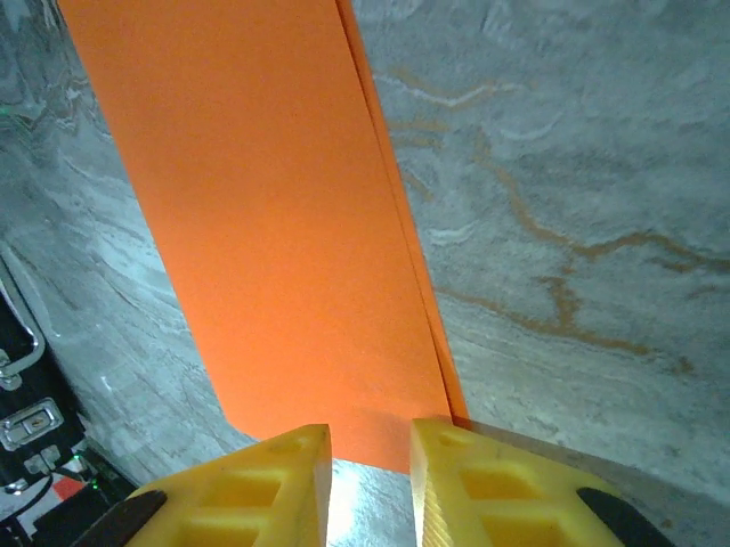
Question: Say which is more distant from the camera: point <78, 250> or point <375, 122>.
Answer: Point <78, 250>.

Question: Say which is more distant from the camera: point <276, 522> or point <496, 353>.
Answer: Point <496, 353>.

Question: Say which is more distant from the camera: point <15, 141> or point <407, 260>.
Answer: Point <15, 141>.

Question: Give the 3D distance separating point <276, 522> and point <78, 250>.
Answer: 20.4 centimeters.

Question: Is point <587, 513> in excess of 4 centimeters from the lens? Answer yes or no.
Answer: Yes.

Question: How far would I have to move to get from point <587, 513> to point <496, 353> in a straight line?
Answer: 2.9 centimeters.

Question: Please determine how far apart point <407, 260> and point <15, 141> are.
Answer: 21.6 centimeters.

